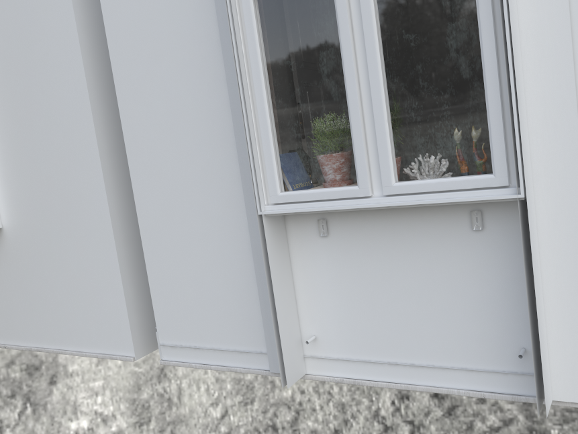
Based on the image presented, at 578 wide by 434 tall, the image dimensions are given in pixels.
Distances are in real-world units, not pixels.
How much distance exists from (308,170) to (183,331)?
1236 mm

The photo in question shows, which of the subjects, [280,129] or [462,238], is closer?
[462,238]

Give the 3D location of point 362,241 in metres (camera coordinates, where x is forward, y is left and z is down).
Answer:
(2.53, -0.31, 0.10)

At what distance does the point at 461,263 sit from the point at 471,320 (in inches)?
9.1

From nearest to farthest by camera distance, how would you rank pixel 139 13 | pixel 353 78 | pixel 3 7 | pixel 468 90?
pixel 468 90
pixel 353 78
pixel 139 13
pixel 3 7

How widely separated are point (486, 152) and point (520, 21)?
1.51ft

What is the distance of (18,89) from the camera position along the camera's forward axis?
3485 mm

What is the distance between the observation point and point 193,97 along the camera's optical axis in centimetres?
285

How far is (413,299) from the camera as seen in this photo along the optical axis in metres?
2.45

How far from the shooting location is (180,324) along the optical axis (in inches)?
125

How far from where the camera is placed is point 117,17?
118 inches

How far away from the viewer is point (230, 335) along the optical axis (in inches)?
118

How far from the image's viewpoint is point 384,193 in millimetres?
2287

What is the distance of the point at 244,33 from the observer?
250cm

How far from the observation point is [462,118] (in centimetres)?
211

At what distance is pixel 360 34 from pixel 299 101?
1.20 ft

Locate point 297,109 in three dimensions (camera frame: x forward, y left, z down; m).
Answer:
(2.44, -0.03, -0.44)

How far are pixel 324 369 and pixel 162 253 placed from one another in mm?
1045

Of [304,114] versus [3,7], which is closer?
[304,114]

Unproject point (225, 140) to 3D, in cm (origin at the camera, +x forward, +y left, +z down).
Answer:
(280, 30, -36)

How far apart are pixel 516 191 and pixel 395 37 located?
2.31 feet

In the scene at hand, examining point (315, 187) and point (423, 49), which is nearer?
point (423, 49)

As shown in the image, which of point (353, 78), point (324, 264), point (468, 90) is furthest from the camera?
point (324, 264)
